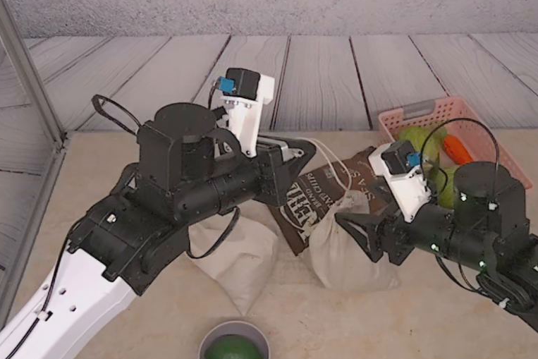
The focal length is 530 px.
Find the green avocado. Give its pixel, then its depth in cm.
(237, 357), 82.7 cm
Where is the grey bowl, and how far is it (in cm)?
(237, 355), 82.7 cm
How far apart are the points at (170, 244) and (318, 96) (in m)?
0.77
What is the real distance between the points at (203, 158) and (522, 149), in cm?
96.5
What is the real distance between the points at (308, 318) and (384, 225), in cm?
38.3
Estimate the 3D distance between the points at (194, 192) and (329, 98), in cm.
72.3
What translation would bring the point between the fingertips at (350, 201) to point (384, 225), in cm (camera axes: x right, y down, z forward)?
2.7, 2.3, -9.6
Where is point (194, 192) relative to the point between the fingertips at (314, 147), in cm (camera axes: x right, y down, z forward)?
-12.6, 5.0, -11.8
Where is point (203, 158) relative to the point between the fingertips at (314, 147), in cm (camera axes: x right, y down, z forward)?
-11.3, 1.6, -15.3
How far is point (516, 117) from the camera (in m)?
1.25
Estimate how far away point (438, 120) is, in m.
1.22
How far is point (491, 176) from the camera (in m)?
0.55
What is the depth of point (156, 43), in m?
1.10
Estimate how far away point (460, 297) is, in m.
0.96
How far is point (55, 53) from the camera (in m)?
1.11
